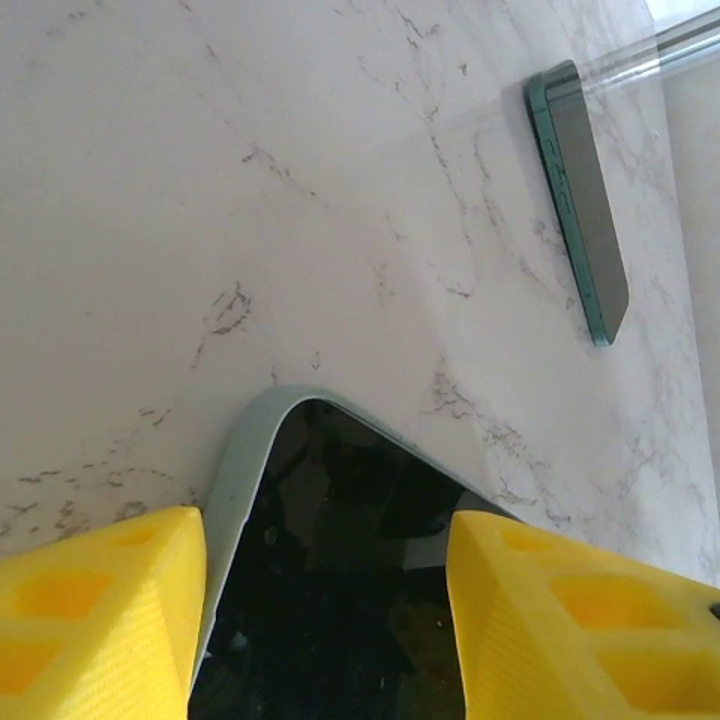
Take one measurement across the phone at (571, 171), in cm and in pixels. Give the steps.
Physical size ≈ 14.5 cm
Opposite edges: (548, 71), (612, 343)
Apparent size = √((612 − 548)² + (343 − 71)²) = 279 px
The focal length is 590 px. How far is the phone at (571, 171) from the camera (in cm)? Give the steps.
Distance = focal length × physical size / apparent size = 590 × 14.5 / 279 = 30.7 cm
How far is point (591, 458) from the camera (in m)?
0.291
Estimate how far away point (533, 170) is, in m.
0.278
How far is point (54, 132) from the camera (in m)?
0.096
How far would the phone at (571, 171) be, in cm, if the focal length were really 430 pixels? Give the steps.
Distance = focal length × physical size / apparent size = 430 × 14.5 / 279 = 22.3 cm
